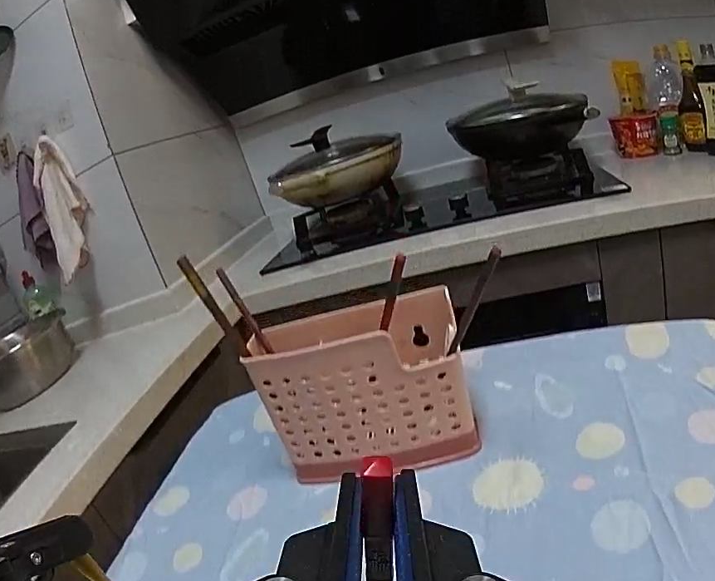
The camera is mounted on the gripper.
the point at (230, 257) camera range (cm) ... 126.3
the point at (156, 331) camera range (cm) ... 95.6
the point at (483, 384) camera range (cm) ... 54.4
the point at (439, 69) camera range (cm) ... 128.6
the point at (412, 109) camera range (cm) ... 134.0
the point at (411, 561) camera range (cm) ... 8.0
